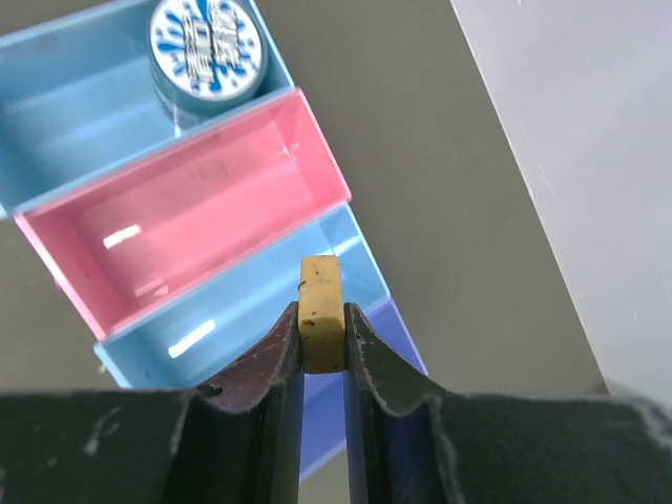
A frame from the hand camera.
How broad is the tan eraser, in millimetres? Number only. 14
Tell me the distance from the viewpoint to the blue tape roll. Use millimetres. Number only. 223
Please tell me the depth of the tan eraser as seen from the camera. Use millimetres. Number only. 129
